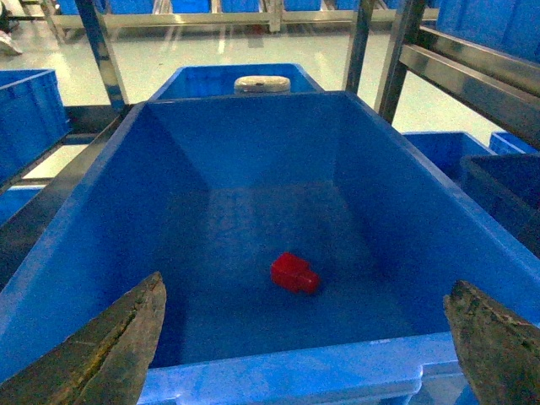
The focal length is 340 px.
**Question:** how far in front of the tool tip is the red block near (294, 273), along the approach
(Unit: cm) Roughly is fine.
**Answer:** 24 centimetres

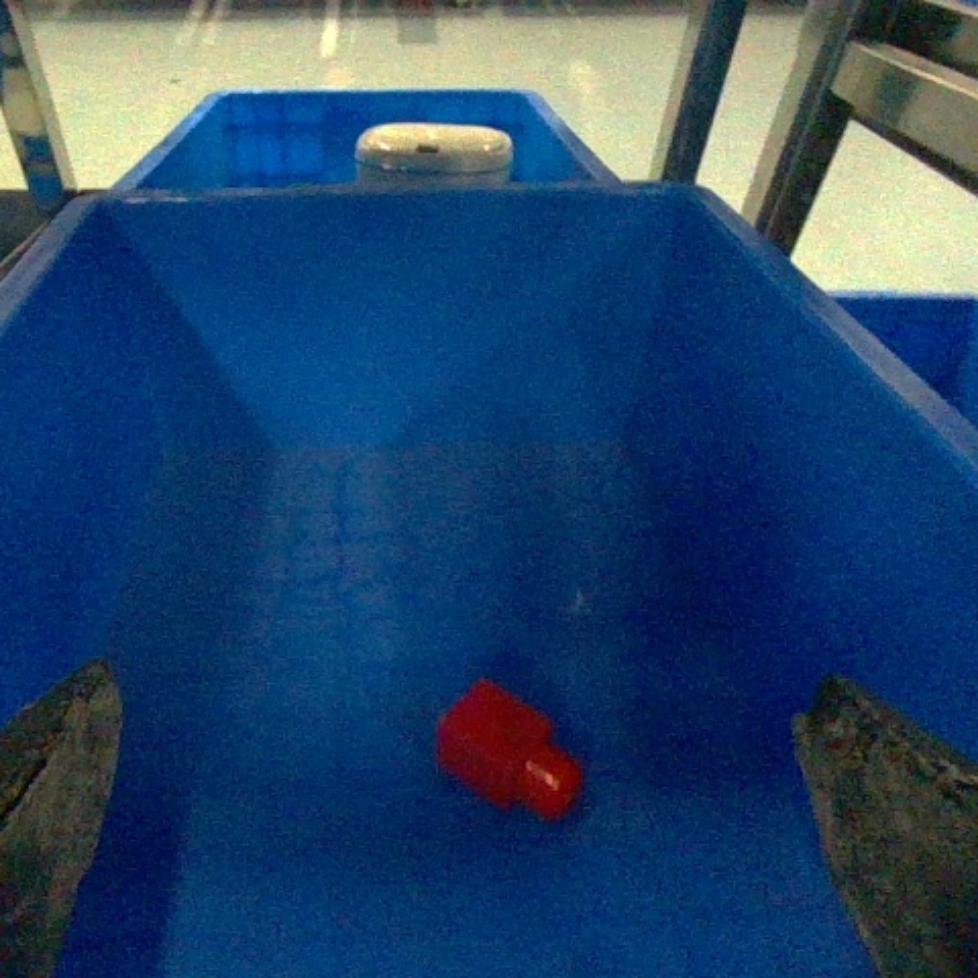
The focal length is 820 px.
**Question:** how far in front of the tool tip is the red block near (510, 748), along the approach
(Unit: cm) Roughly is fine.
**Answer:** 16 centimetres

